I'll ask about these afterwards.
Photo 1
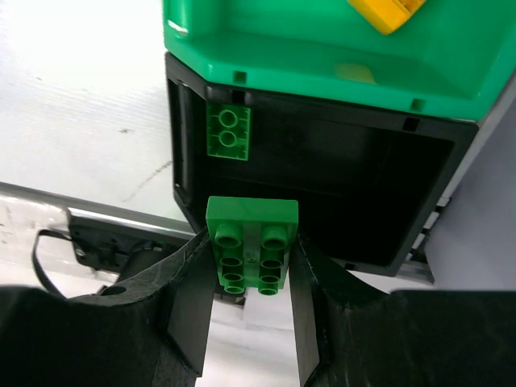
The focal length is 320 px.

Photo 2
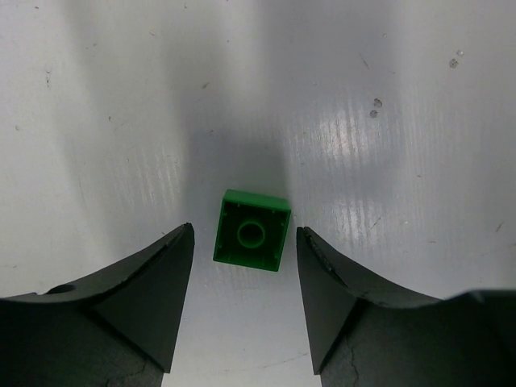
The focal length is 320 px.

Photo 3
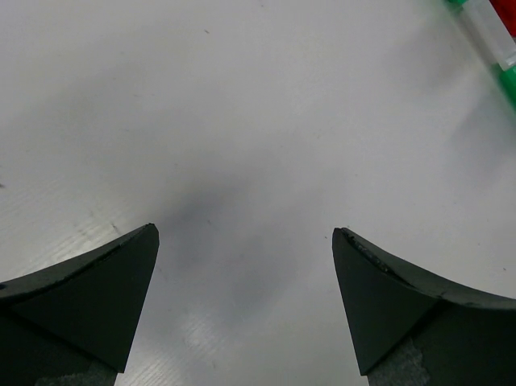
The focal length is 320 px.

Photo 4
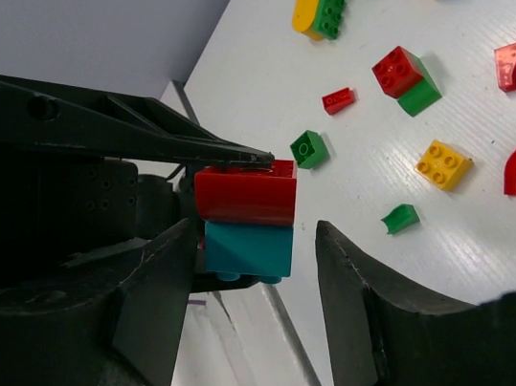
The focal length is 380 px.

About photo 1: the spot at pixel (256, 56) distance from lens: 0.168 metres
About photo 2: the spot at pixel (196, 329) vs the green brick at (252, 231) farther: the spot at pixel (196, 329)
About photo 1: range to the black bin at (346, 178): 0.270 metres
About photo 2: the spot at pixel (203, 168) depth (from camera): 0.160 metres
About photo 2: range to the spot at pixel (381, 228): 0.167 metres
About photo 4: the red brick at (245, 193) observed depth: 0.121 metres
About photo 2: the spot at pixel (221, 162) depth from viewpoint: 0.159 metres
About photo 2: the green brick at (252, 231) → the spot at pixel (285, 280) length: 0.045 metres
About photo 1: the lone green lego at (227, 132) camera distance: 0.234 metres
